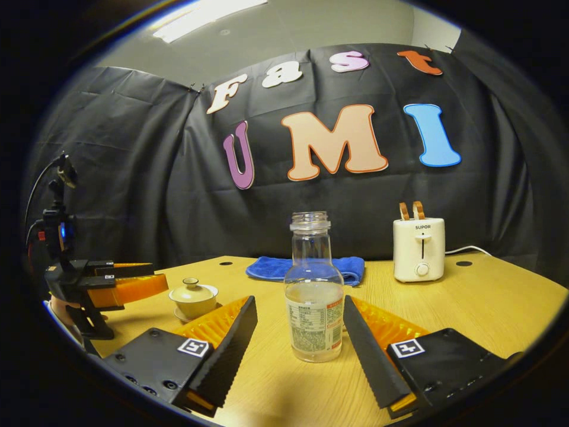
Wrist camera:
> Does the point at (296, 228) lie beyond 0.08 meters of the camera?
Yep
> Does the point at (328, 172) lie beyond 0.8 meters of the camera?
Nope
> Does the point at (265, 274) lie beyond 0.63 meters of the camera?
Nope
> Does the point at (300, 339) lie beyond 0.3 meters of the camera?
Nope
